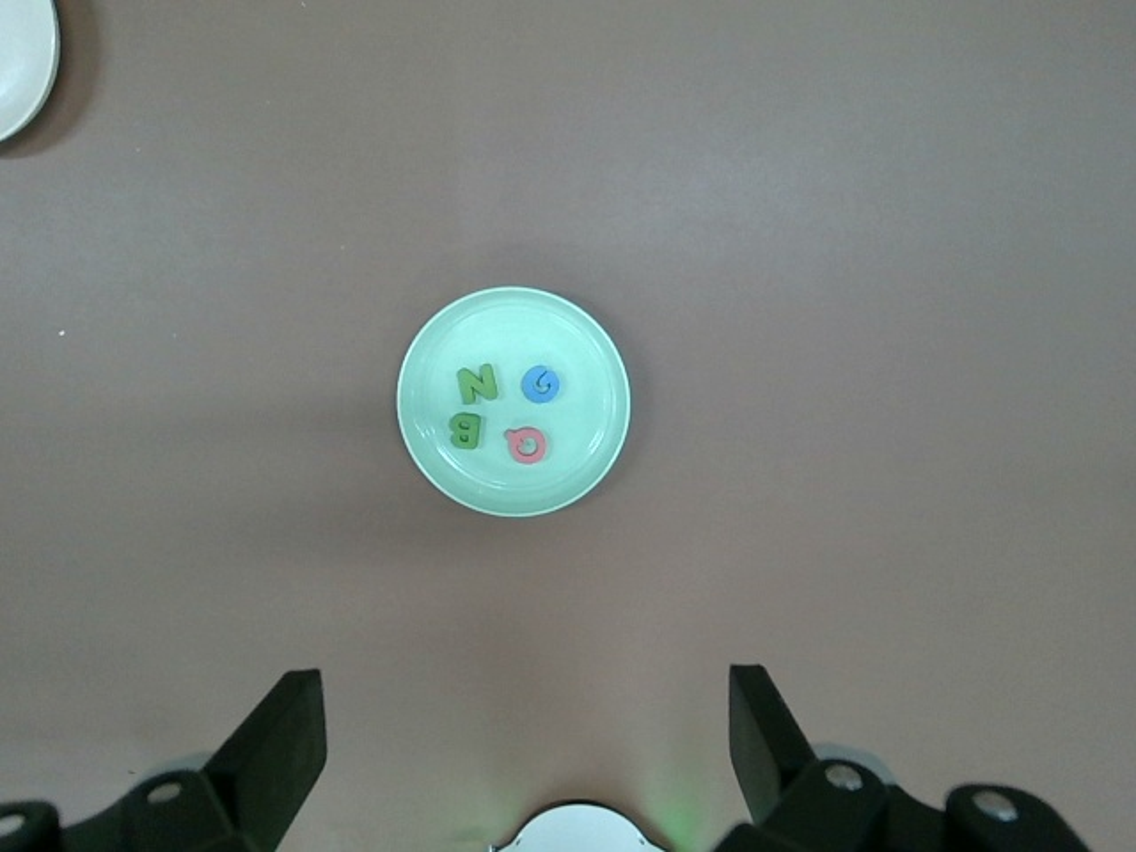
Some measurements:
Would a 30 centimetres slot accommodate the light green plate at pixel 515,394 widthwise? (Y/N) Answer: Y.
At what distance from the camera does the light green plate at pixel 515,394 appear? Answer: 60.3 centimetres.
